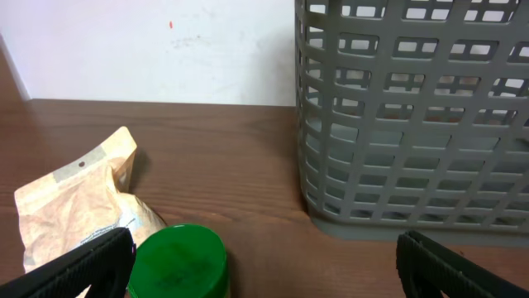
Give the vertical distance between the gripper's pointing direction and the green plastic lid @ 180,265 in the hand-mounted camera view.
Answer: Down 0.076 meters.
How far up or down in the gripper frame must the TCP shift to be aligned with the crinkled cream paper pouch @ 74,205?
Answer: Down 0.109 meters.
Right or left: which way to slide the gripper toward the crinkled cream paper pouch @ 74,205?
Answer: Left.
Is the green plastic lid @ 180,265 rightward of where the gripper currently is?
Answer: Nope.
